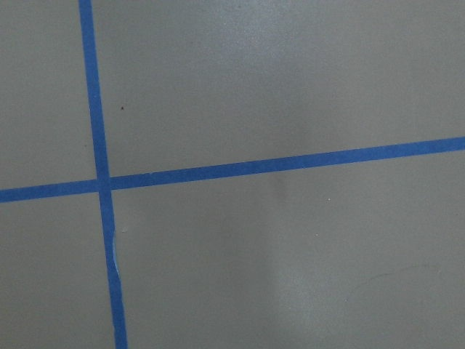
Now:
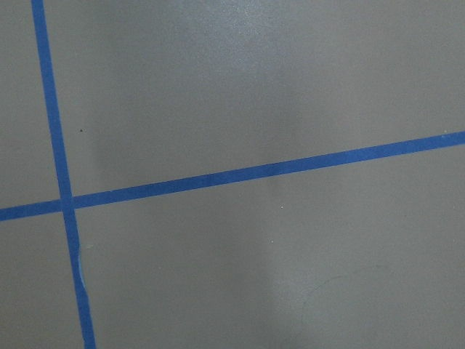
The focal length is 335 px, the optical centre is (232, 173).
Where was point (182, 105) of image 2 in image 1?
[229, 87]
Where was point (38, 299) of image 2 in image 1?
[68, 283]
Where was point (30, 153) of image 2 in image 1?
[68, 129]
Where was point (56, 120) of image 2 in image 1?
[96, 96]
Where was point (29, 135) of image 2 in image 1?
[67, 111]
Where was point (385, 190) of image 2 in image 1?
[438, 187]
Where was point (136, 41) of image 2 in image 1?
[184, 17]
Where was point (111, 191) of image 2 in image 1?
[150, 174]
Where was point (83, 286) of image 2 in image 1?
[116, 271]
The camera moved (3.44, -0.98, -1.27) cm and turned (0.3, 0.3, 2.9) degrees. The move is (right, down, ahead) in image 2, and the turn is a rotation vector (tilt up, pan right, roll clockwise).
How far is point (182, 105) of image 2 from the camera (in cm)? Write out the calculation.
Same point in image 1: (229, 87)
Lens distortion: small
Corrected for the turn = (229, 87) rotated by (-0.3, -0.3, -2.9) degrees = (223, 89)
Disparity in x = 223 - 182 = 41 px
Pixels from centre = 223 - 232 = -9 px
Depth = (focal length * move right - pixels from centre * move ahead) / disparity = (335 * 3.44 - (-9) * (-1.27)) / 41 = (1152.4 - 11.43) / 41 = 1140.97 / 41 = 27.8 cm
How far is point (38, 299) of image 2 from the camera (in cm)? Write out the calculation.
Same point in image 1: (68, 283)
Lens distortion: small
Corrected for the turn = (68, 283) rotated by (-0.3, -0.3, -2.9) degrees = (71, 293)
Disparity in x = 71 - 38 = 33 px
Pixels from centre = 71 - 232 = -161 px
Depth = (focal length * move right - pixels from centre * move ahead) / disparity = (335 * 3.44 - (-161) * (-1.27)) / 33 = (1152.4 - 204.47) / 33 = 947.93 / 33 = 28.7 cm
